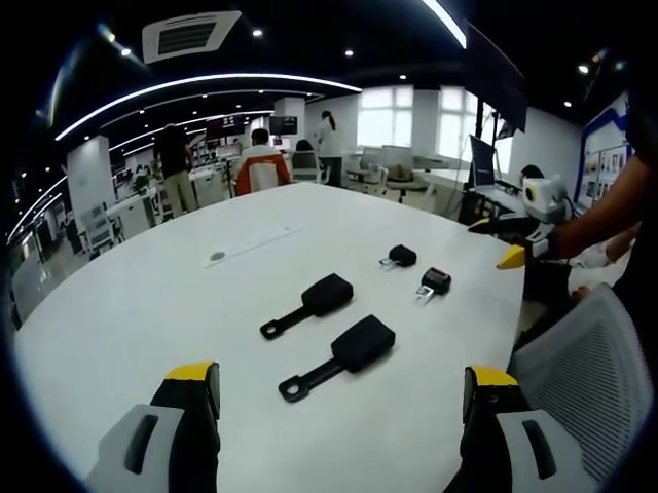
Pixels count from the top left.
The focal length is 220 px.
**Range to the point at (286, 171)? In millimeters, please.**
about 2344 mm

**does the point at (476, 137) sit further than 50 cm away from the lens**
yep

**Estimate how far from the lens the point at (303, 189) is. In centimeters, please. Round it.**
about 108 cm

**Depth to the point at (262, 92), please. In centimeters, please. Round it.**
about 421 cm

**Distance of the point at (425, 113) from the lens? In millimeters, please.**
about 3606 mm

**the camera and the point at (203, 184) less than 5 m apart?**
yep

